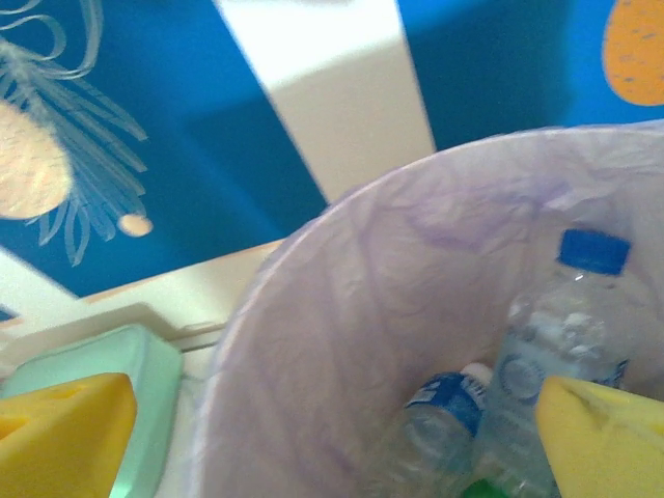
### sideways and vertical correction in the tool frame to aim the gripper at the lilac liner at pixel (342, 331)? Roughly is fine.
0.01 m to the right; 0.08 m down.

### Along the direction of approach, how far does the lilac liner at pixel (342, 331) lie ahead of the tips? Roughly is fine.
0.13 m.

